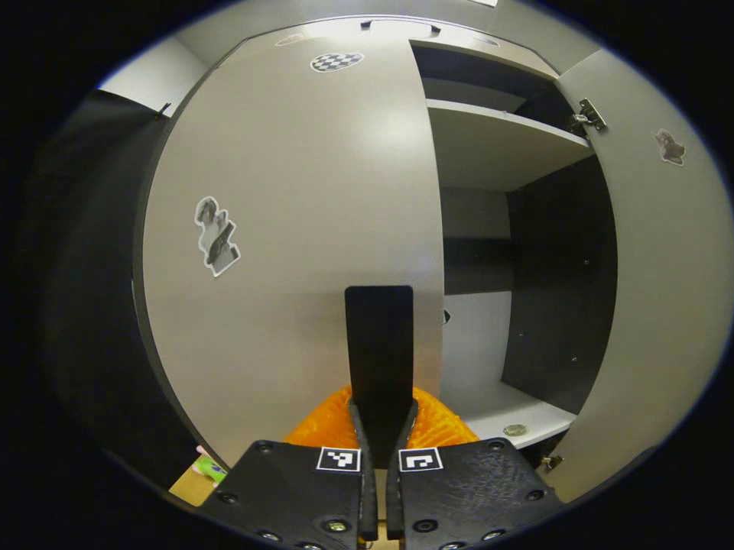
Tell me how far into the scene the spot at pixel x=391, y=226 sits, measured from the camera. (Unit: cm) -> 15.9 centimeters
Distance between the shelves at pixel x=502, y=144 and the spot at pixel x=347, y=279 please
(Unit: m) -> 0.274 meters
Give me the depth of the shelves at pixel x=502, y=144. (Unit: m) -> 0.233 meters
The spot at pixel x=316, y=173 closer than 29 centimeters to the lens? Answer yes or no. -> yes
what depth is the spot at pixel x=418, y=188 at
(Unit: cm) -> 15.9 centimeters
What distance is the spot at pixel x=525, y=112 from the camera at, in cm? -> 28.7 centimeters
